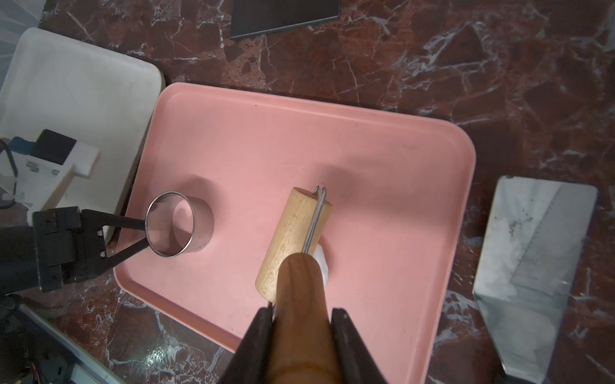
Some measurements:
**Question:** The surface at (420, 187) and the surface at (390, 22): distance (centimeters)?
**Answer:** 17.1 centimeters

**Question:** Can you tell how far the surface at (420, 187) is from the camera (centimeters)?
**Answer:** 21.0 centimeters

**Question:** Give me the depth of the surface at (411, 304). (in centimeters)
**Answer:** 20.3 centimeters

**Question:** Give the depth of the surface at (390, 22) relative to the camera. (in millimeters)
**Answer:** 235 millimeters

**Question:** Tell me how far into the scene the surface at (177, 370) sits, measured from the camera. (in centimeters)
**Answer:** 26.7 centimeters

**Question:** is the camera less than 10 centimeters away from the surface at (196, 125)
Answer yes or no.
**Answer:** no

